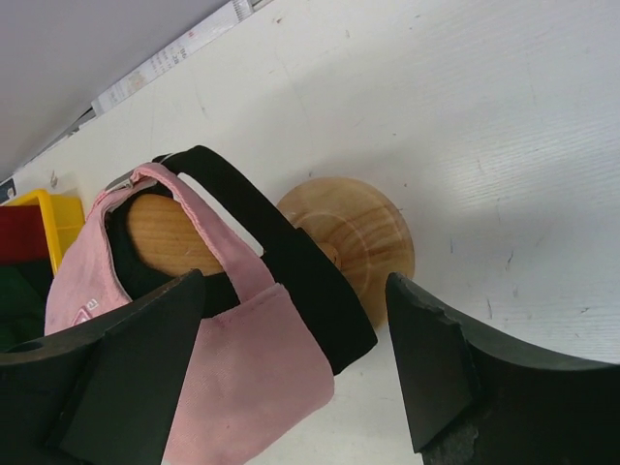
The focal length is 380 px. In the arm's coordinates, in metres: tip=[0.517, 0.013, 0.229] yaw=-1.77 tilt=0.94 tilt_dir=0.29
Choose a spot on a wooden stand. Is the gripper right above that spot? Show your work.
Wooden stand: pixel (358, 228)
Going straight down, the gripper lands at: (434, 239)
Error right in the image ≈ -0.061 m
Error up in the image ≈ 0.007 m
Image right, in the arm's axes = (cos(yaw), sin(yaw)) = (cos(-1.77), sin(-1.77)) = (-0.198, -0.980)
Image up, in the arm's axes = (-sin(yaw), cos(yaw)) = (0.980, -0.198)
Move = error right · image right + error up · image up = -0.061 · (-0.198, -0.980) + 0.007 · (0.980, -0.198) = (0.019, 0.058) m
Goal = tip + move = (0.517, 0.013) + (0.019, 0.058) = (0.536, 0.071) m
Length of the move = √(0.019² + 0.058²) = 0.061 m
Lined up (within 0.02 m)? 0.061 ≥ 0.02, so no
